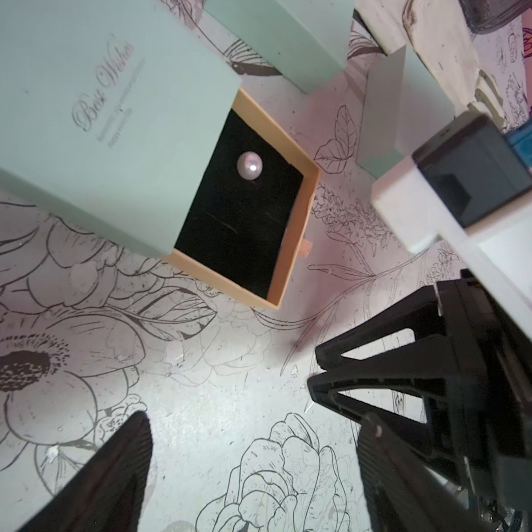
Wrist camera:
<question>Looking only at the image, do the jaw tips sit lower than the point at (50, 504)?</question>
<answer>no</answer>
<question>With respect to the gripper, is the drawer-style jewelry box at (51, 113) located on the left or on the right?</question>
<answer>left</answer>
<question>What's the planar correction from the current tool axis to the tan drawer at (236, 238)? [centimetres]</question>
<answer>left: 1.1 centimetres / up: 2.5 centimetres</answer>
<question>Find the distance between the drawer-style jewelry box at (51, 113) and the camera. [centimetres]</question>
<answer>roughly 10.4 centimetres</answer>
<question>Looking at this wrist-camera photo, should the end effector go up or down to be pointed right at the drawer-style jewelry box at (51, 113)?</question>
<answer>up</answer>
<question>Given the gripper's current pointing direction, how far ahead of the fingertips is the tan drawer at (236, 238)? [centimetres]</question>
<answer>roughly 8.8 centimetres</answer>
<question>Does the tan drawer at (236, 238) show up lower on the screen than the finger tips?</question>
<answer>no</answer>
